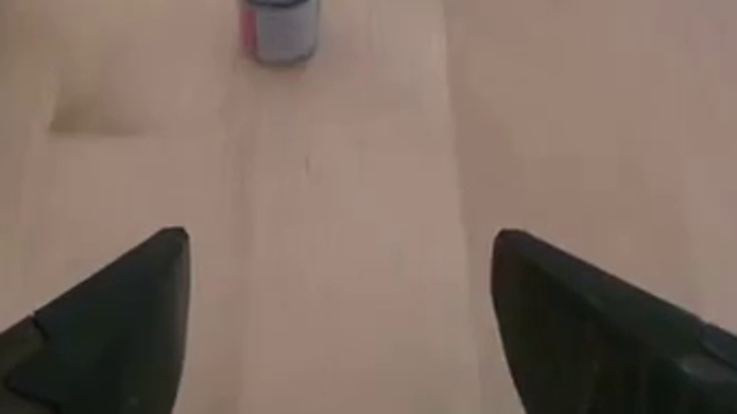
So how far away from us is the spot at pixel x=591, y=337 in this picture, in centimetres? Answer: 8.3 cm
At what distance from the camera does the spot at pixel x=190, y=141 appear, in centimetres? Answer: 15.3 cm
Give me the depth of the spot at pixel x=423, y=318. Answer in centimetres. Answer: 14.2 cm
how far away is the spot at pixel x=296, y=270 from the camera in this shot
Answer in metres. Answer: 0.143 m
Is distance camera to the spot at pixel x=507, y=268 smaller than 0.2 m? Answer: Yes
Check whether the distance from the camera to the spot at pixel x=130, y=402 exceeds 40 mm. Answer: Yes
